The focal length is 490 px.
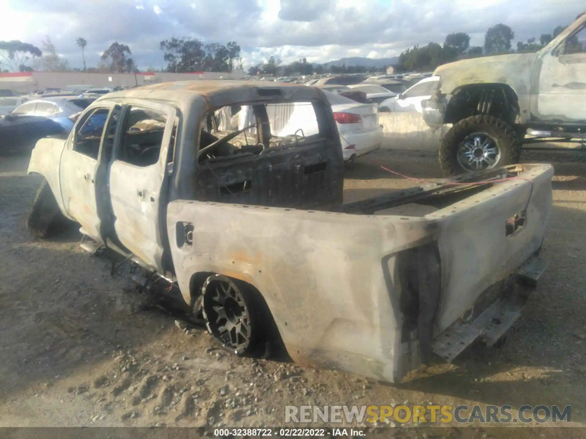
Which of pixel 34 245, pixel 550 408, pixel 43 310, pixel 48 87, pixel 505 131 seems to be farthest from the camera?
pixel 48 87

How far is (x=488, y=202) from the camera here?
2643mm

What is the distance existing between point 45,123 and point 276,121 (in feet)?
24.1

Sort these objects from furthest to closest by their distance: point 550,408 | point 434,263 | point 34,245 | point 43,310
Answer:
point 34,245 → point 43,310 → point 550,408 → point 434,263

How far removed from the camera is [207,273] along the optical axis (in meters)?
3.17

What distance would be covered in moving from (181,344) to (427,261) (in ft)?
6.62

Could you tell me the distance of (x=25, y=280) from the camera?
15.4ft

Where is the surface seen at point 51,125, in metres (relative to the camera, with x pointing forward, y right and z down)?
(12.80, -6.32, -2.46)

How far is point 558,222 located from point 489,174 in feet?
8.02

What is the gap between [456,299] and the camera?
2477 millimetres

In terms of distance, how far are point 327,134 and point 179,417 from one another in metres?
2.62

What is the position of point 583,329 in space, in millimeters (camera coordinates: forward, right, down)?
(3492, 2073, 786)

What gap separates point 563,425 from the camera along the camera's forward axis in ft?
8.50

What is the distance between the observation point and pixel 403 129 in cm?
1157

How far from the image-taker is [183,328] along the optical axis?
3.70 m

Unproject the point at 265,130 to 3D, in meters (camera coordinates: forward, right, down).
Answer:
(4.56, -0.26, -0.84)

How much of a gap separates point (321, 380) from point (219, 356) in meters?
0.74

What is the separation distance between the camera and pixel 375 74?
45219mm

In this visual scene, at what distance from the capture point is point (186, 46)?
206 feet

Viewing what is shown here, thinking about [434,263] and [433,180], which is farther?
[433,180]

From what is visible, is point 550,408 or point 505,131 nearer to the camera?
point 550,408

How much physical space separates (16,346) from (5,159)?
1033 centimetres

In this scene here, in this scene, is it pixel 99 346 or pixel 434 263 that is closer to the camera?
pixel 434 263
